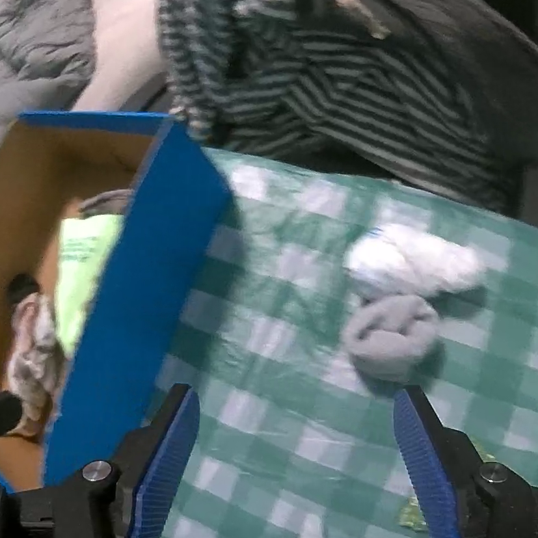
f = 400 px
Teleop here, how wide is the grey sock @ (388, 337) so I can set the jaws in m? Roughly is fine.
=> 0.06 m
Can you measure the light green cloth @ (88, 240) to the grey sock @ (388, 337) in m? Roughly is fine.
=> 0.24 m
